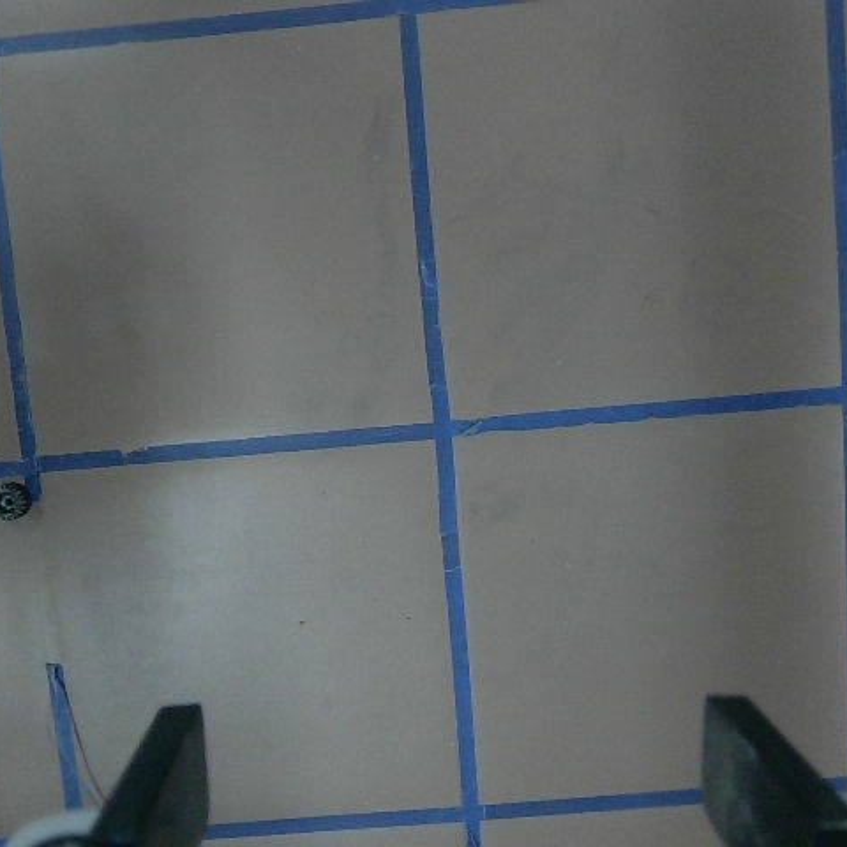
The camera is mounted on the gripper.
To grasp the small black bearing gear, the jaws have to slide left.
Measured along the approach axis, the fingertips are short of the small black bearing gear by 13 in.
